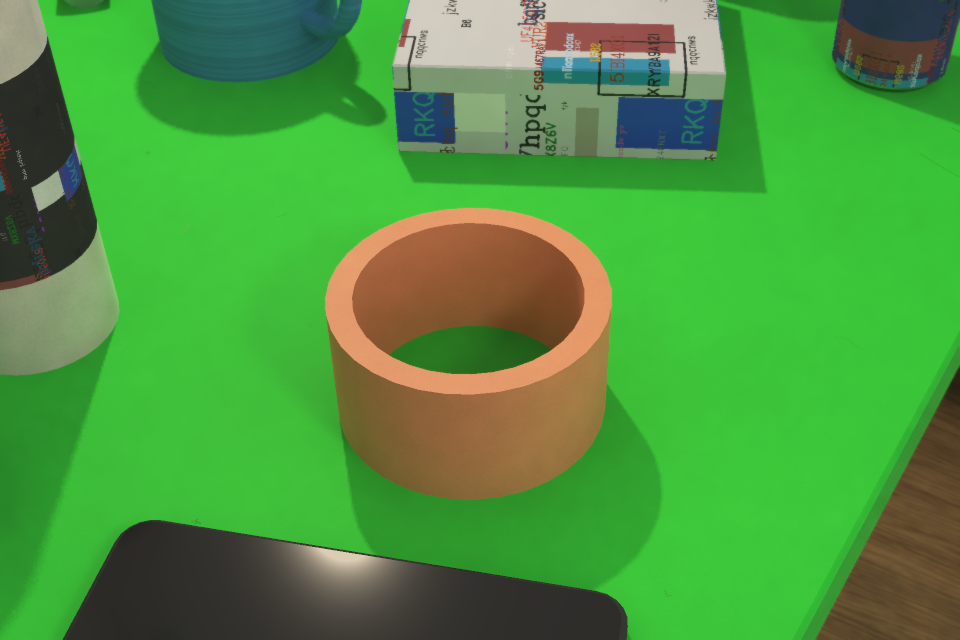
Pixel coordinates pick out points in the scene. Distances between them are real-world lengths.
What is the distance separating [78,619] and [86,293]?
131 millimetres

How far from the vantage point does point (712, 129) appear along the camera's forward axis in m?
0.550

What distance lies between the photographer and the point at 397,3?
0.673 m

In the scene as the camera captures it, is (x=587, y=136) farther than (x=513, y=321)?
Yes

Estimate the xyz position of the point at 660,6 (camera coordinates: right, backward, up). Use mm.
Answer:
(80, -574, 139)

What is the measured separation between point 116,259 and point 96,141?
8.9cm

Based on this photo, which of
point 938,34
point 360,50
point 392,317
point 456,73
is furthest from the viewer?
point 360,50

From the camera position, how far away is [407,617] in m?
0.376

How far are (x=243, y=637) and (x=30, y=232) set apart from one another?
15.8cm

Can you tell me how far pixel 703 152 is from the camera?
21.96 inches

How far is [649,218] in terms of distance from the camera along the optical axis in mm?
531

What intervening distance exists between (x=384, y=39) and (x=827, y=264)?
25.8 cm

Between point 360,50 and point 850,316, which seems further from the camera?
point 360,50

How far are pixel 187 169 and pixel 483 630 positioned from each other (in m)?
0.277

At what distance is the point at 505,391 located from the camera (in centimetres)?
39.0

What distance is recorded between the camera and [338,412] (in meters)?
0.451

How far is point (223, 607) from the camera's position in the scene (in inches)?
14.97

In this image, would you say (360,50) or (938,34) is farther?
(360,50)

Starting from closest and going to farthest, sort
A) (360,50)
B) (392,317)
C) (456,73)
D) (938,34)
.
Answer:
(392,317) < (456,73) < (938,34) < (360,50)

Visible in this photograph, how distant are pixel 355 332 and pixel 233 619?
95 mm

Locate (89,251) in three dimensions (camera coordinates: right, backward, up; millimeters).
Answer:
(-139, -460, 24)

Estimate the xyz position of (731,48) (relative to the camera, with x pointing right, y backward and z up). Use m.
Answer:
(0.123, -0.632, 0.132)

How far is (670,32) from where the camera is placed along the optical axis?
1.827ft
